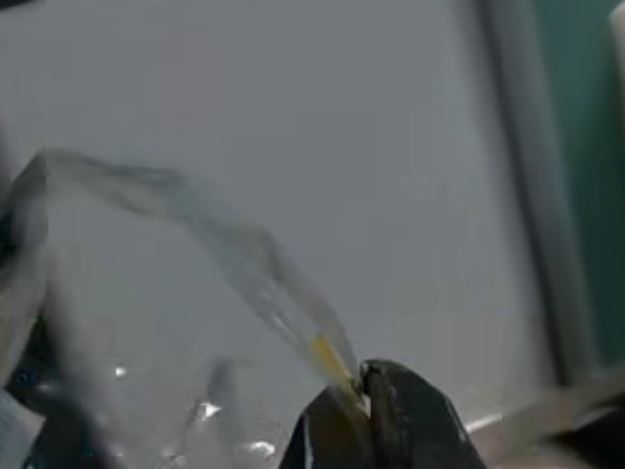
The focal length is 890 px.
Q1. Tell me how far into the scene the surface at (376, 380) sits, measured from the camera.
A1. 0.097 metres

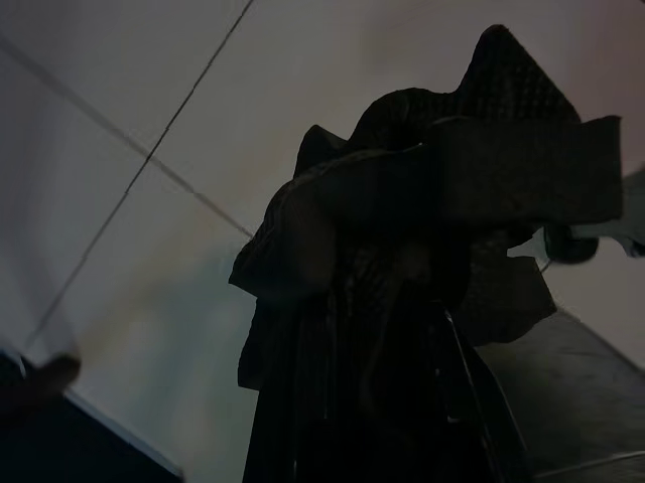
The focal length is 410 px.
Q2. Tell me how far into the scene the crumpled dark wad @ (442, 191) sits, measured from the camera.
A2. 0.081 metres

